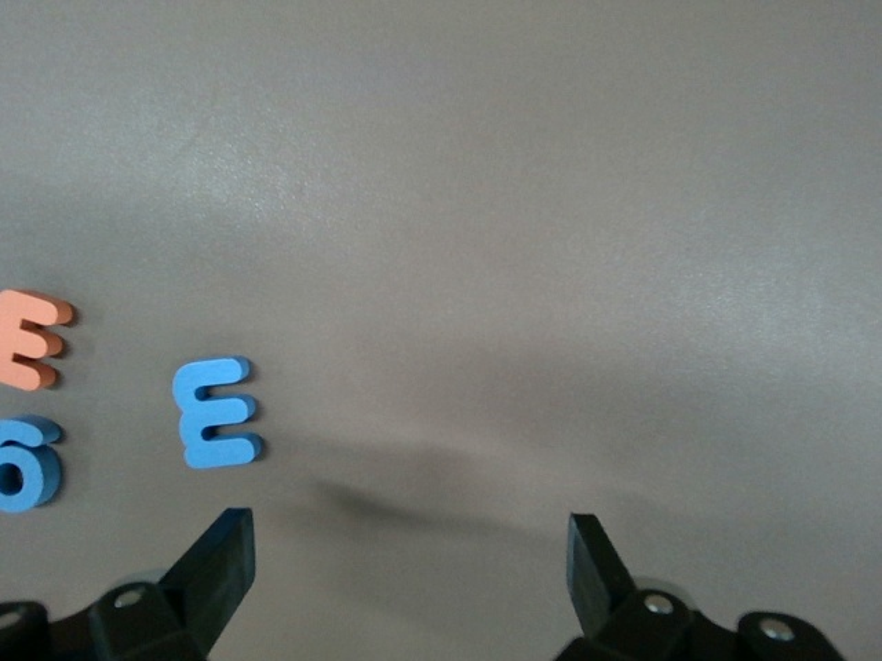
pointing at the orange letter at (25, 310): required horizontal and vertical move
In centimetres, please. A rough figure will do.
Answer:
13 cm to the left and 7 cm up in the tool frame.
Distance the end effector must still advance to draw level with the orange letter at (25, 310)? In centimetres, please. A rough figure will do.
Answer:
Around 2 cm forward.
am I lined up on the blue curled letter at (210, 450) to within 5 cm
Answer yes or no.
Answer:
No.
Along the gripper's pointing direction, how far is the fingertip plane from the blue curled letter at (210, 450)? In centimetres, please. A rough figure will do.
Answer:
2 cm more.
